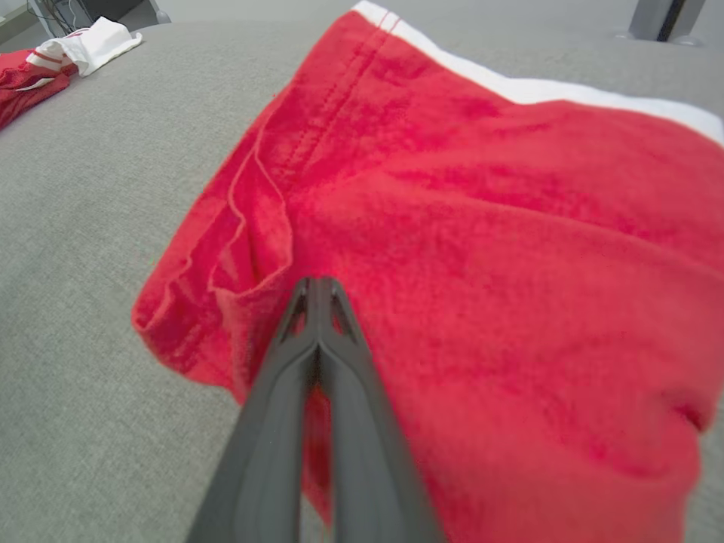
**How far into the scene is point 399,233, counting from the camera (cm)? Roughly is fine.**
11

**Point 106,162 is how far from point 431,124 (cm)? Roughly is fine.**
23

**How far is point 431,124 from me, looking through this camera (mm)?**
126

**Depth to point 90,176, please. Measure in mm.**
227

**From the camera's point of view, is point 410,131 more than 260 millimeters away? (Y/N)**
N

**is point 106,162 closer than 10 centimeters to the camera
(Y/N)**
N

